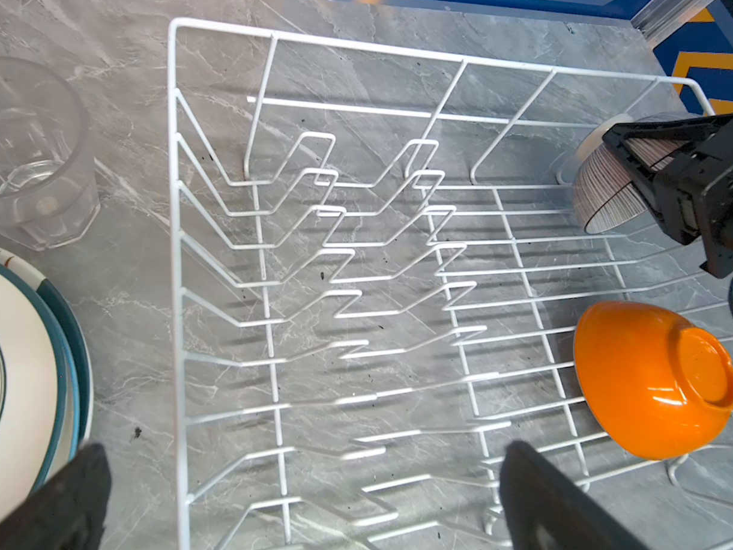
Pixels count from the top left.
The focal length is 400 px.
Q: How big is the gap between the gripper tips and the glossy orange bowl near (653,366)? No need to be exact. Spell it out.
A: thirteen inches
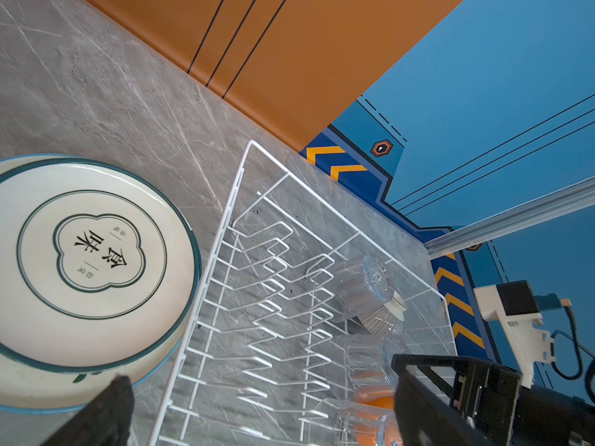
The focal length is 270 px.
Q: How big is the gap between the gripper tips and the dish rack near (258,359)? No need to be exact. Spell it out.
A: ten inches
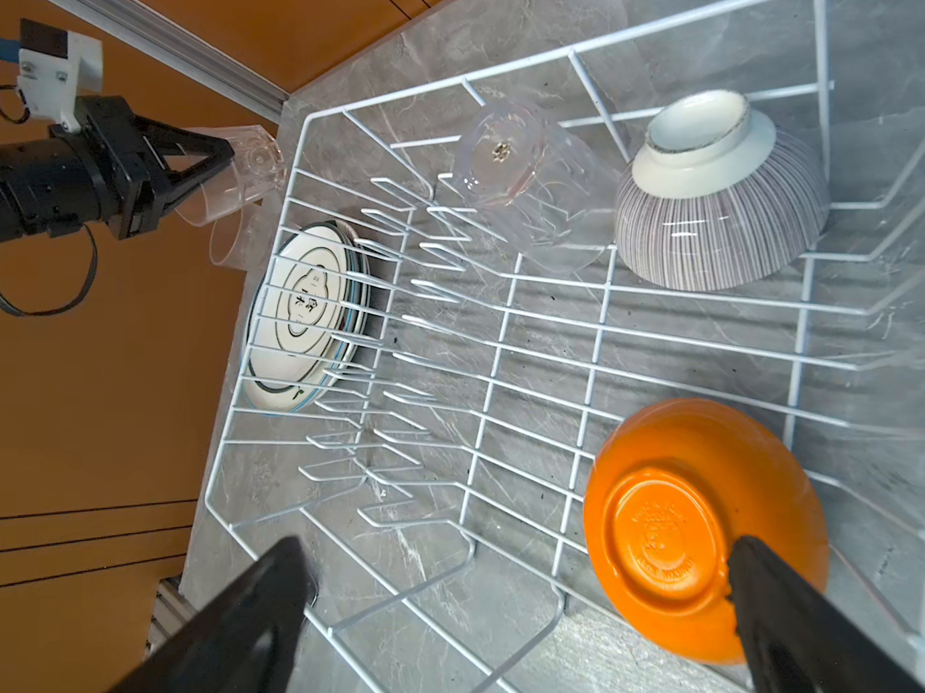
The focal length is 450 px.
Q: How big is the gap between the gripper tips and the glossy orange bowl near (694,477)? No need to be exact. Spell it out.
A: five inches
